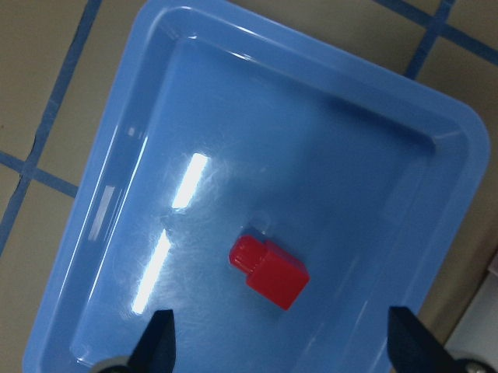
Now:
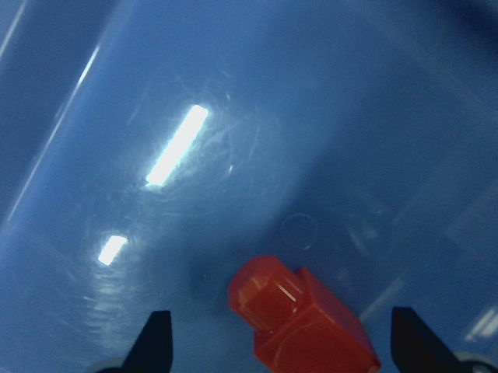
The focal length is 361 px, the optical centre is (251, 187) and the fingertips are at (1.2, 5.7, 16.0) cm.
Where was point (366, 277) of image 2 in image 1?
[304, 238]
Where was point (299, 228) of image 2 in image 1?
[261, 220]
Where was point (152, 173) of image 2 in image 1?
[178, 204]
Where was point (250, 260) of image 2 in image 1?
[238, 241]
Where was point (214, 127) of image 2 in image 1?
[205, 175]
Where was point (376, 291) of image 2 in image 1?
[313, 243]
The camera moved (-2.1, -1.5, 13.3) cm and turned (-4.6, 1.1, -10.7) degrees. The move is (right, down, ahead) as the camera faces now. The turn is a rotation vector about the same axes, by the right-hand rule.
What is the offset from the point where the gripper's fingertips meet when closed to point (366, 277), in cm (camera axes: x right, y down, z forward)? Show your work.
Same point in image 1: (304, 238)
Lens distortion: small
Corrected for the turn = (304, 238) rotated by (4.6, -1.1, 10.7) degrees = (289, 217)
Shift in x = 289 - 366 = -77 px
Pixels from centre = 289 - 251 = 38 px
Depth = (focal length * move right - pixels from centre * move ahead) / shift = (361 * (-2.1) - 38 * 13.3) / (-77) = (-758.1 - 505.4) / (-77) = -1263.5 / (-77) = 16.4 cm
Right of the camera = (x - centre x) * depth / focal length = (366 - 251) * 16.4 / 361 = 5.2 cm
Down from the camera = (y - centre y) * depth / focal length = (277 - 187) * 16.4 / 361 = 4.1 cm
Offset = (right, down, depth) - fingertips = (5.2, 4.1, 16.4) - (1.2, 5.7, 16.0) = (4.0, -1.6, 0.4) cm
Between the fingers? maybe
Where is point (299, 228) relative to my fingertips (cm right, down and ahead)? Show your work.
Same point in image 1: (261, 220)
Lens distortion: small
Corrected for the turn = (261, 220) rotated by (4.6, -1.1, 10.7) degrees = (250, 192)
Shift in x = 250 - 299 = -49 px
Pixels from centre = 250 - 251 = -1 px
Depth = (focal length * move right - pixels from centre * move ahead) / shift = (361 * (-2.1) - (-1) * 13.3) / (-49) = (-758.1 - (-13.3)) / (-49) = -744.8 / (-49) = 15.2 cm
Right of the camera = (x - centre x) * depth / focal length = (299 - 251) * 15.2 / 361 = 2.0 cm
Down from the camera = (y - centre y) * depth / focal length = (228 - 187) * 15.2 / 361 = 1.7 cm
Offset = (right, down, depth) - fingertips = (2.0, 1.7, 15.2) - (1.2, 5.7, 16.0) = (0.8, -4.0, -0.8) cm
Between the fingers? no
